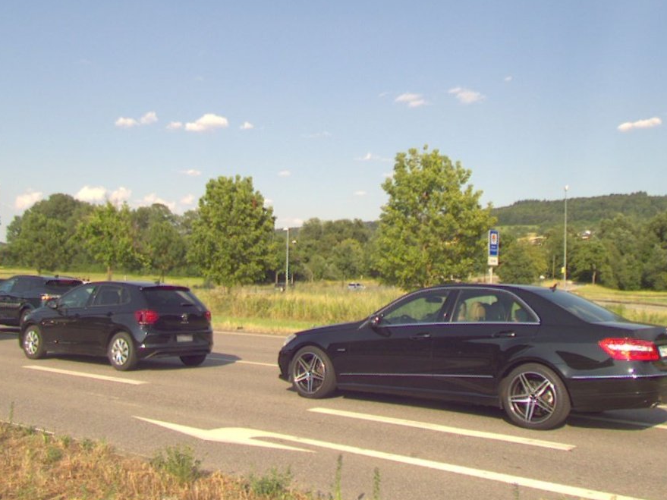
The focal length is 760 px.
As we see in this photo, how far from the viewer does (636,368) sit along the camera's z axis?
7106 mm

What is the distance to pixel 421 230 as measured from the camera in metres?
39.0

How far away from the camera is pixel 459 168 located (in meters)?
39.2

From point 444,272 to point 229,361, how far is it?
2450 cm

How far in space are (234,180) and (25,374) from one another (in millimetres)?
39356

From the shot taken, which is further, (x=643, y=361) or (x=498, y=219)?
(x=498, y=219)

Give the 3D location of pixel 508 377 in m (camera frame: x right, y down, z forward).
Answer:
(1.75, 1.25, 7.74)

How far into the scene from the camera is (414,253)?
37.0 m

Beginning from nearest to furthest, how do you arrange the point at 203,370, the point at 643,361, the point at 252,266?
the point at 643,361 → the point at 203,370 → the point at 252,266

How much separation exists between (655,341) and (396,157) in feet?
105

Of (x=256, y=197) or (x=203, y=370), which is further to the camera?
(x=256, y=197)

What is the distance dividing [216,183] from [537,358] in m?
42.6

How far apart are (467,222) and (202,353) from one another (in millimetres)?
26347

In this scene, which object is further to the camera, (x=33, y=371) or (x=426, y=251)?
(x=426, y=251)

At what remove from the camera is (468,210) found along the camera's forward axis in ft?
123

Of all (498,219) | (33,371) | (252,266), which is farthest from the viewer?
(252,266)

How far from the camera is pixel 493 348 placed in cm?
797

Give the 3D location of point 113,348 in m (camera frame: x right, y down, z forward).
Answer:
(-3.55, 1.53, 11.94)

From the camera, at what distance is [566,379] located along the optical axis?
7.61 meters

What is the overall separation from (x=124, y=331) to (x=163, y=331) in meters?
0.85

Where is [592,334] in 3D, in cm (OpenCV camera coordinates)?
(248, 80, 747)

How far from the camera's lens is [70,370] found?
12.0 meters

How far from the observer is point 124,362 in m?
11.7
